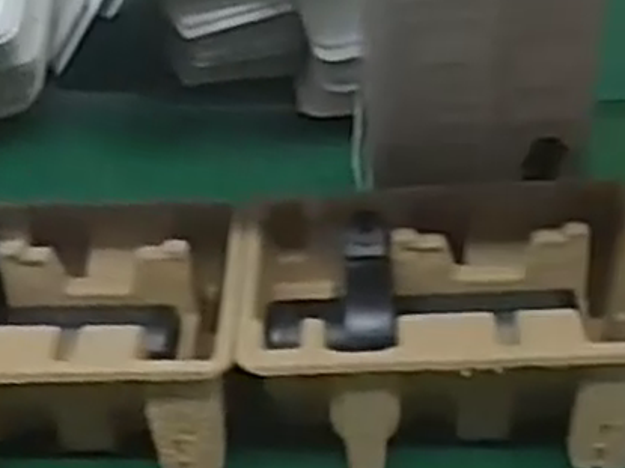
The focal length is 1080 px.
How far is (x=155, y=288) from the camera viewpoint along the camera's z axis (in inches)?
24.38

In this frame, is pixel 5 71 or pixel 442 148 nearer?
pixel 442 148

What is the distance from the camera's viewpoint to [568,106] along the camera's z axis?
708mm

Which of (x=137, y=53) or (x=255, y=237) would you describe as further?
(x=137, y=53)

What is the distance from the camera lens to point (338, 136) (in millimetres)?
920

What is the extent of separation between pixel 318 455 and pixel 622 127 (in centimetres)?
59.4

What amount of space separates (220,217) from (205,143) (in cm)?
31.8

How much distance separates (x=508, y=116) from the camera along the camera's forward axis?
0.707 metres

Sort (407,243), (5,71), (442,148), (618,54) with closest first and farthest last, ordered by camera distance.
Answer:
(407,243) < (442,148) < (5,71) < (618,54)

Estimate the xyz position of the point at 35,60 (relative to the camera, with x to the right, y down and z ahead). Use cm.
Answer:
(-23.4, -14.6, 90.5)

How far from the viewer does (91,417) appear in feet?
2.038

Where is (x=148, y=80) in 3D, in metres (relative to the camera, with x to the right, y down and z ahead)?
(-0.143, -0.134, 0.938)

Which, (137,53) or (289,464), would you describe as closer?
(289,464)

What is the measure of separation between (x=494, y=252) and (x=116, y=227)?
22.9cm

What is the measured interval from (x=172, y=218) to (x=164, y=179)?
0.322 metres

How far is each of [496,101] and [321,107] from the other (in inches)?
9.18

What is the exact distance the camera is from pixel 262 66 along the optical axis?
0.916m

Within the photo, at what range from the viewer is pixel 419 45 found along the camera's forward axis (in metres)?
0.674

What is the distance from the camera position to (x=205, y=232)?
644mm

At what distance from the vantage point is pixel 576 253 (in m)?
0.613

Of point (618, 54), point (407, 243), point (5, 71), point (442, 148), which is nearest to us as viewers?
point (407, 243)

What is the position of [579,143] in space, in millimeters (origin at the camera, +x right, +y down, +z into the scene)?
(178, -60, 726)

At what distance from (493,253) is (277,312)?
0.457 feet
